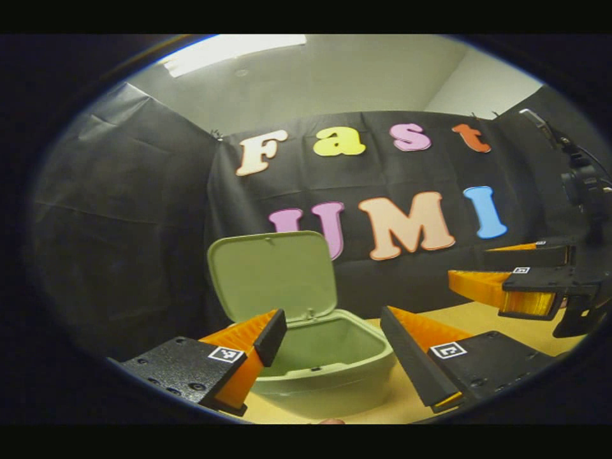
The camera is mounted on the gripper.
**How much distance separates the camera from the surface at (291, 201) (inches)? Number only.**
32.6

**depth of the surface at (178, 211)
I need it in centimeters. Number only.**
72.5

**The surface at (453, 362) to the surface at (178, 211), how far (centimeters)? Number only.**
91.6

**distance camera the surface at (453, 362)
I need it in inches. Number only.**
1.8

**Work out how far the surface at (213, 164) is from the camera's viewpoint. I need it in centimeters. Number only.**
102.7

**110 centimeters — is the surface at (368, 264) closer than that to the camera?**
Yep.

